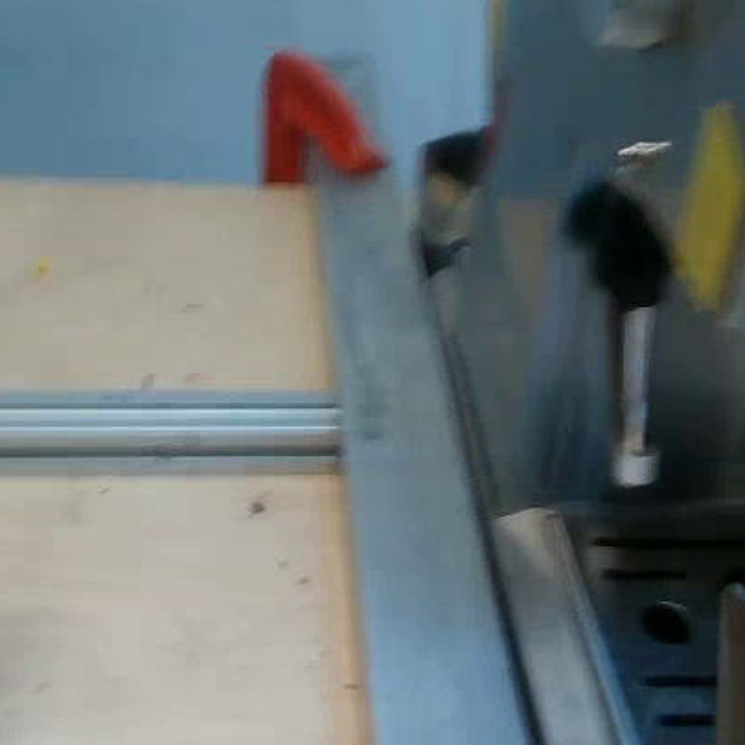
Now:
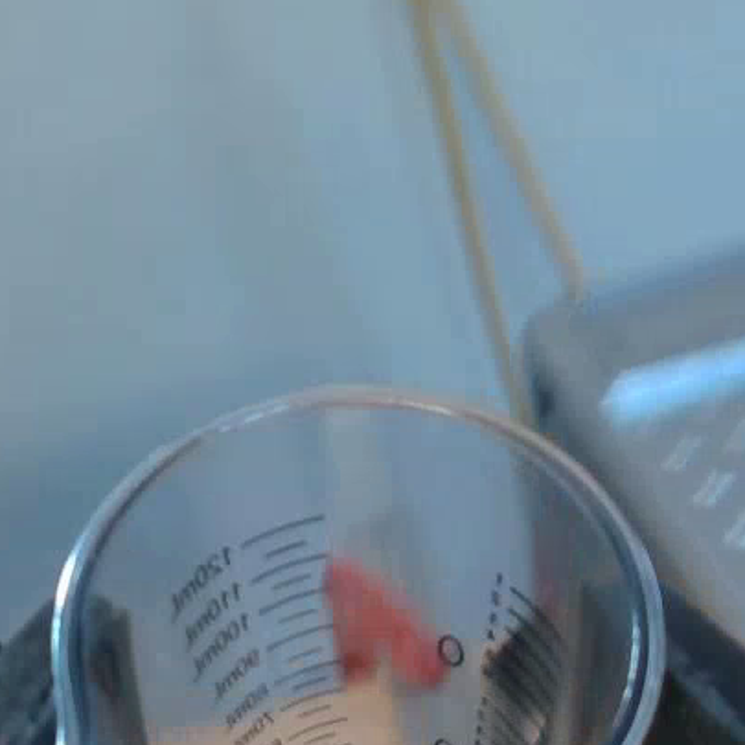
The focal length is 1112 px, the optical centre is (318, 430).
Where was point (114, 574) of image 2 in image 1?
moved
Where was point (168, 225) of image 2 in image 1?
out of view
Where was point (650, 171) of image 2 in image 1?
out of view
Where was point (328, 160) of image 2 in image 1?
out of view
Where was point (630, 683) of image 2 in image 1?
on the gripper
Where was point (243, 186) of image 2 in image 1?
out of view
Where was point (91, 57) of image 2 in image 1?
out of view
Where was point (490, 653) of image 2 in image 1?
moved
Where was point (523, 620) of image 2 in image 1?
on the gripper
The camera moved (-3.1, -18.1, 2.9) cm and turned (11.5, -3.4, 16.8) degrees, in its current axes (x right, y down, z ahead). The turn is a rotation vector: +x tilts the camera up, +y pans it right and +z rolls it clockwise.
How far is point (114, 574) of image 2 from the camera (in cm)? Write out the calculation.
Match in image 1: it moved, so can't triangulate
Estimated depth ~ 11.1 cm
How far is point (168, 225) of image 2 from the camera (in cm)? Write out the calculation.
Match in image 1: out of view, so can't triangulate
Estimated depth ~ 81.5 cm
